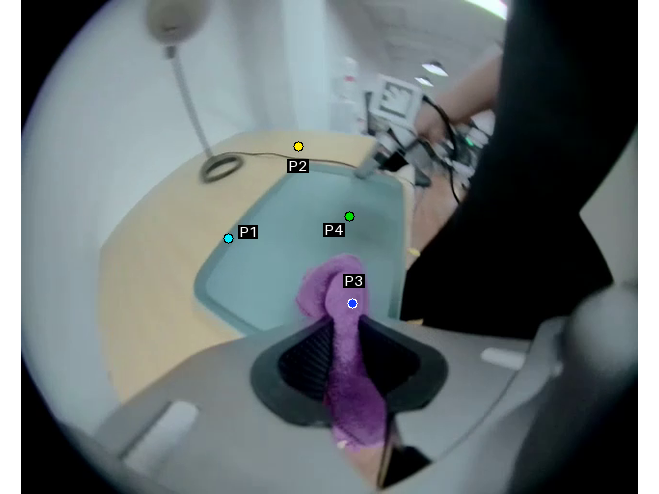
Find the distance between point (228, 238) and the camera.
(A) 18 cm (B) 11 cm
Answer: (A)
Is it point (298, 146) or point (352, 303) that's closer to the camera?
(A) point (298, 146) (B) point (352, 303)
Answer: (B)
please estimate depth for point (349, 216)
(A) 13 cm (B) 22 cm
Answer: (B)
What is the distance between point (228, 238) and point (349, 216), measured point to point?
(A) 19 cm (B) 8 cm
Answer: (A)
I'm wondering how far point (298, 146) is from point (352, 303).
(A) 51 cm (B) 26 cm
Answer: (A)
